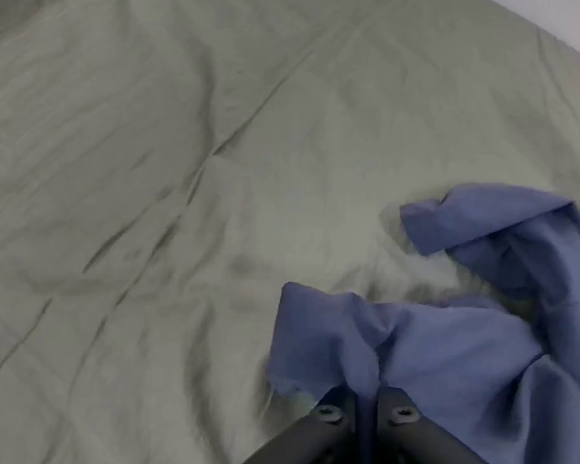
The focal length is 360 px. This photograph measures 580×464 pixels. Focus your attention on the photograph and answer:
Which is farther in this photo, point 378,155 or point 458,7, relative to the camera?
point 458,7

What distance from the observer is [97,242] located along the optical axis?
190 mm

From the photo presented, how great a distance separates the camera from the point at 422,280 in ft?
0.682

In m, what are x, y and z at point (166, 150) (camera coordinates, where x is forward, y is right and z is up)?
(0.232, -0.084, 0.053)

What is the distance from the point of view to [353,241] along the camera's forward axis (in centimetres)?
21.6

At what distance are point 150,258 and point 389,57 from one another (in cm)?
32.2

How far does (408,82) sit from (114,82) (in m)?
0.275

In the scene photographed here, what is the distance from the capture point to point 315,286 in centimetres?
19.6

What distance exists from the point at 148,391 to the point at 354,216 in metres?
0.156

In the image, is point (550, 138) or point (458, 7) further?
point (458, 7)

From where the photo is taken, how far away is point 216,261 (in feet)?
0.641

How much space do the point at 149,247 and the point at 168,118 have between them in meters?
0.106

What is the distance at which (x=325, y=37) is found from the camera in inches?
14.03

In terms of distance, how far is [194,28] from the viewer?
327 millimetres

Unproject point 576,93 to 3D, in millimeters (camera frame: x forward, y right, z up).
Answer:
(471, 496, 256)

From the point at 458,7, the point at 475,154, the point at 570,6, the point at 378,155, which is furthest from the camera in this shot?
the point at 570,6

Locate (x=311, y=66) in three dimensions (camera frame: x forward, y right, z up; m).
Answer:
(0.316, 0.015, 0.154)

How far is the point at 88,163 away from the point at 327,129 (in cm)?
17.3

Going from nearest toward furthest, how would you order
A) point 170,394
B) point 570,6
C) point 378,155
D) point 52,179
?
point 170,394, point 52,179, point 378,155, point 570,6

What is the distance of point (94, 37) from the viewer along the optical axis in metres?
0.299

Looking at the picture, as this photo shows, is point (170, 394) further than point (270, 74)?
No

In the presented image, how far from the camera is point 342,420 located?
0.279 ft

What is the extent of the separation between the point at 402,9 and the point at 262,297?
49.8 centimetres
